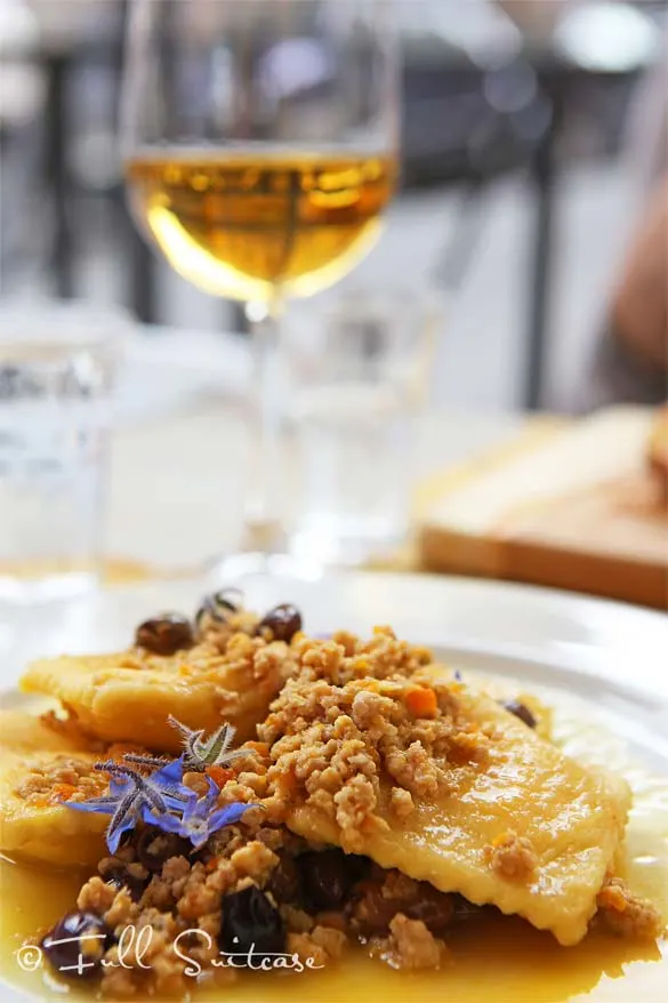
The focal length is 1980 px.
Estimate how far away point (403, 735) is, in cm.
40.2
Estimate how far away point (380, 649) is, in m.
0.420
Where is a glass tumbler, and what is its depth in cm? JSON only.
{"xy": [355, 423], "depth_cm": 64.8}
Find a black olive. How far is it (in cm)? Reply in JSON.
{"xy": [251, 924], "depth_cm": 37.0}
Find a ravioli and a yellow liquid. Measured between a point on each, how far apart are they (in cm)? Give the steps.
Ravioli: at (500, 820), depth ≈ 39.1 cm
Yellow liquid: at (260, 217), depth ≈ 58.1 cm
Difference in the image plane ≈ 15.6 cm
Depth difference = 58.1 - 39.1 = 19.0 cm
Straight-line distance = √(difference in the image plane² + depth difference²) = √(15.6² + 19.0²) = 24.6 cm
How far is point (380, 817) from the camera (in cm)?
38.6
